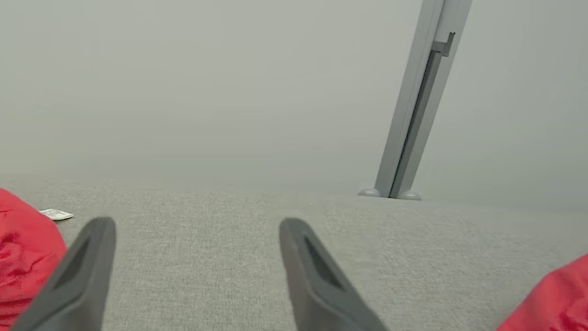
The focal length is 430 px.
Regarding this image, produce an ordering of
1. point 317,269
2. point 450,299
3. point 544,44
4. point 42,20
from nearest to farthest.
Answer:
1. point 317,269
2. point 450,299
3. point 42,20
4. point 544,44

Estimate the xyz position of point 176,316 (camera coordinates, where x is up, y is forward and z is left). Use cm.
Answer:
(-9.3, 24.7, 7.1)

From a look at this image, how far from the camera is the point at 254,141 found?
71.8cm

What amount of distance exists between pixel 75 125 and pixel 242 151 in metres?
0.288

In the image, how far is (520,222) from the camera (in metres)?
0.446

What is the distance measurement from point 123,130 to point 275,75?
26.6 cm

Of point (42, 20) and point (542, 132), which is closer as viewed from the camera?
point (42, 20)

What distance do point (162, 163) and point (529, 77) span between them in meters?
0.588

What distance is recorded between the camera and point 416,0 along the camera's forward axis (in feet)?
2.170

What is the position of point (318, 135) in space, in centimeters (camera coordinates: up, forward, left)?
(4.7, 72.5, -3.8)

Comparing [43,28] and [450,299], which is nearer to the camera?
[450,299]

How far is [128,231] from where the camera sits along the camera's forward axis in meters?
0.324

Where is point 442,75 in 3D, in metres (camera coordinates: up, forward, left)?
(0.133, 0.711, -0.220)

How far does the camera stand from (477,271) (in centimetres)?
34.4

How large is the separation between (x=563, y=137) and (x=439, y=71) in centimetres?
23.6

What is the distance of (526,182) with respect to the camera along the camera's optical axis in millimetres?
792

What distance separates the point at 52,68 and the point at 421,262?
0.608 metres

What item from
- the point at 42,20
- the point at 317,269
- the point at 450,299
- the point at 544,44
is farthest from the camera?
the point at 544,44

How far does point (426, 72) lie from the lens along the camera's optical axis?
0.722 m

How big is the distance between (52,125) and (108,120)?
0.102m

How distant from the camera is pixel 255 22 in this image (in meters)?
0.648

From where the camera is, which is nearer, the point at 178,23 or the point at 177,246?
the point at 177,246

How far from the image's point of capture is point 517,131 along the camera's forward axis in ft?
2.478
